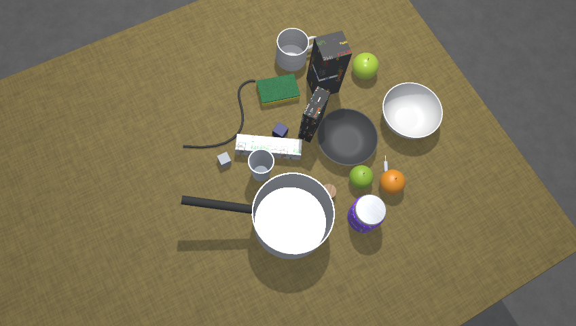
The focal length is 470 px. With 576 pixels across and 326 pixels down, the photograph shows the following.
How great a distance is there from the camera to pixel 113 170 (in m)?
1.243

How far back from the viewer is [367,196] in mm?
1164

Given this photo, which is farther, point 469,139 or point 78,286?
point 469,139

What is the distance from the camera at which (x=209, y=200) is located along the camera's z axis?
1098mm

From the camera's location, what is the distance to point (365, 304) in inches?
46.10

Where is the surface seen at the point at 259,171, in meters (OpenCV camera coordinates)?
(-0.076, 0.023, 1.263)

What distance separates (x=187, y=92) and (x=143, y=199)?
0.328m

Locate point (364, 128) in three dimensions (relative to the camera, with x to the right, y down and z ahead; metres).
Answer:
(0.215, -0.096, 1.311)

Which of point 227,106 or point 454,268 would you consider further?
point 227,106

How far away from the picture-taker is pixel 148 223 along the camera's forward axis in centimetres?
120.4

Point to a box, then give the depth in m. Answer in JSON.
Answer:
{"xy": [270, 144], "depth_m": 1.251}

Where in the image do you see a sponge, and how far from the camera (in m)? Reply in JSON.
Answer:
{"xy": [278, 89], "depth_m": 1.320}

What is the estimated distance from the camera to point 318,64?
1200 mm

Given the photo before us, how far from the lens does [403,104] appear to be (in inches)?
53.28

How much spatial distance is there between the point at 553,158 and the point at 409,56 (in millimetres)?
1131

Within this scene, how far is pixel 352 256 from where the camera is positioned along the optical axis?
1208mm

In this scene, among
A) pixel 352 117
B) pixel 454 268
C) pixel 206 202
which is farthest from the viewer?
pixel 352 117

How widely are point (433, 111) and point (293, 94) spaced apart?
0.399m

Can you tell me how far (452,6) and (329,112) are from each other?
1398 millimetres
